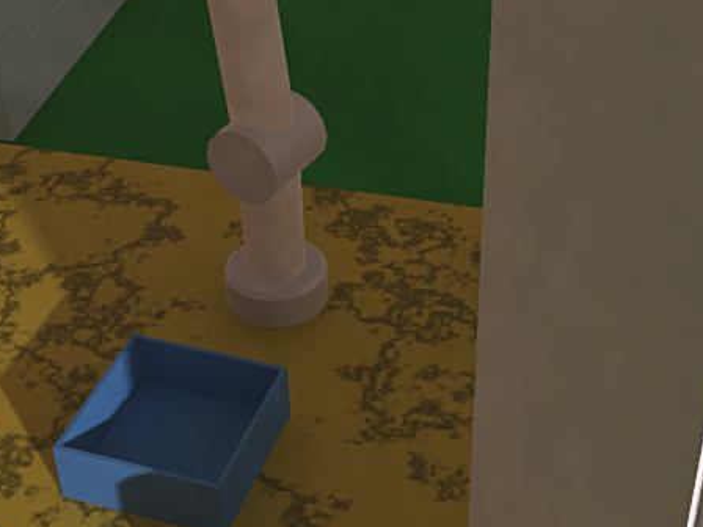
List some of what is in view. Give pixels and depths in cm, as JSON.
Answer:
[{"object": "tray", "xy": [176, 433], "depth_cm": 98.3}]

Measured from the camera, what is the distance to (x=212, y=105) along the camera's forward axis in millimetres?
2695

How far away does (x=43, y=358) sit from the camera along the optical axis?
105.1 centimetres

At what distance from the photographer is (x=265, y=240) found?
103.5 cm

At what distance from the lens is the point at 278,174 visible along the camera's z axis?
976mm

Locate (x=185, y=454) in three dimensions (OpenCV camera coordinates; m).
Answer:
(-0.113, 0.130, 0.968)

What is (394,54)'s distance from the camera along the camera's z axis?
283.6 cm

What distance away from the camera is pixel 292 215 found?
1.028m

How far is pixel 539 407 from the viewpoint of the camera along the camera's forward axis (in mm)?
540

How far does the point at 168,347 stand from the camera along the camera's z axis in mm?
992
